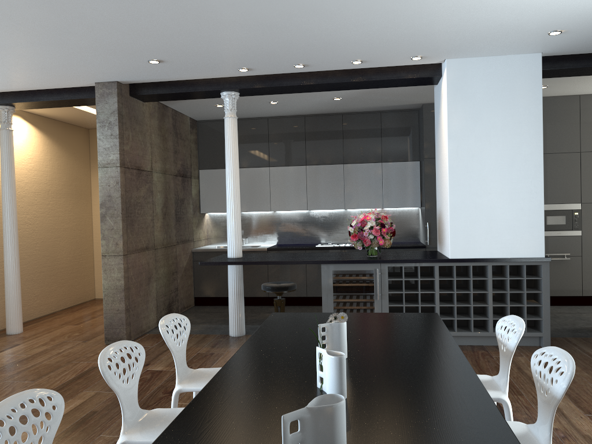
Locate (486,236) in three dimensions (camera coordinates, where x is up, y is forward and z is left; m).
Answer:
(-0.15, 5.27, -1.96)

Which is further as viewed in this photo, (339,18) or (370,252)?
(370,252)

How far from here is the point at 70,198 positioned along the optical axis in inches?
330

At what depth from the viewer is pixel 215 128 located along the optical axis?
8401 millimetres

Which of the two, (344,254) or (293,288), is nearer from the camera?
(293,288)

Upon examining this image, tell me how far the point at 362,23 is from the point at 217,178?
4.70m

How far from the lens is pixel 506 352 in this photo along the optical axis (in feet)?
9.56

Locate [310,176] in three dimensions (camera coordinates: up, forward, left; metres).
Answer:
(0.74, 8.21, -0.23)

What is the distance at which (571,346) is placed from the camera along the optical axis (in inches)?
208

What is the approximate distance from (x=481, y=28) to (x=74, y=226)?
687 cm

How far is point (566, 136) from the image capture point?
7247mm

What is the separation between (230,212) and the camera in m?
6.08

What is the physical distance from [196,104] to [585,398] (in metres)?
5.73

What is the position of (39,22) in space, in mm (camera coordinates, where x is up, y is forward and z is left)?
(1545, 3977, 1989)

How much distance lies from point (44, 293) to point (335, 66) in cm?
545

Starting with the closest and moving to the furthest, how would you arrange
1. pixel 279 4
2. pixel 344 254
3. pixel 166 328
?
pixel 166 328, pixel 279 4, pixel 344 254

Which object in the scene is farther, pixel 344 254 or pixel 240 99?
pixel 240 99

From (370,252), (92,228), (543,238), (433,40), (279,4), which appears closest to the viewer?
(279,4)

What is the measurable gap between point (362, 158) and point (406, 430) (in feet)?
21.6

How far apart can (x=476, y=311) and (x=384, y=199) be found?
281cm

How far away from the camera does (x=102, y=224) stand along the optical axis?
5.86 metres

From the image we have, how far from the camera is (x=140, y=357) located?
274cm

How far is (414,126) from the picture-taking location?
795 cm
